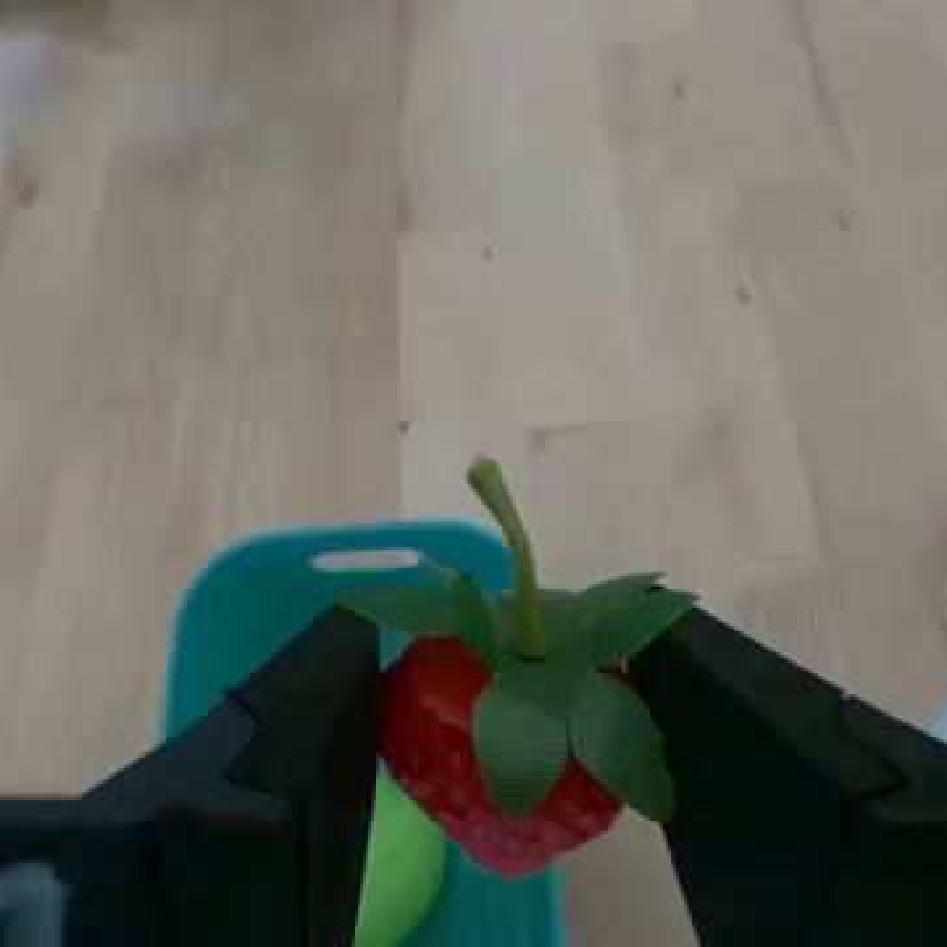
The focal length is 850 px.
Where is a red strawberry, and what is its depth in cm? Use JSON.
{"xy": [437, 674], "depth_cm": 9.4}
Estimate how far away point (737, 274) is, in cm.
32.7
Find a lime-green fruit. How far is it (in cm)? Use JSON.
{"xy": [403, 850], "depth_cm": 22.5}
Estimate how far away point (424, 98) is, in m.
0.39
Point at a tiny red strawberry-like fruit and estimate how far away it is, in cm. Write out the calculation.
Location: (519, 745)
Endpoints: (438, 586), (669, 813)
Size in the image = sqrt((669 - 438)^2 + (813 - 586)^2) = 324 px
Actual size: about 3.5 cm
Distance from the camera = focal length * actual size / size in the image = 850 * 3.5 / 324 = 9.2 cm
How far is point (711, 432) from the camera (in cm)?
30.1
